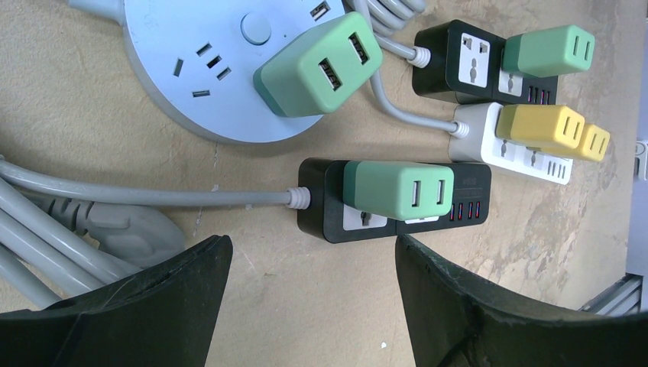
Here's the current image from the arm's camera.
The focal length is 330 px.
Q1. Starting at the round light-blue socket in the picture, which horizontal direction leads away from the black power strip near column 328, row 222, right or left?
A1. left

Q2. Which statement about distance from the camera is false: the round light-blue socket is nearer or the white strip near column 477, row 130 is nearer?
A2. the white strip is nearer

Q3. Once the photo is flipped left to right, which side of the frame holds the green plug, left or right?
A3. left

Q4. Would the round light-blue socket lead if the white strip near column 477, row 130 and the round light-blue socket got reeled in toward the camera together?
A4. yes

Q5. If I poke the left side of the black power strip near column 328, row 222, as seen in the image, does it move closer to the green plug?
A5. yes

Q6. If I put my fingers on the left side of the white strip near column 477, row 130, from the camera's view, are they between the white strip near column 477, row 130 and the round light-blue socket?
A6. yes

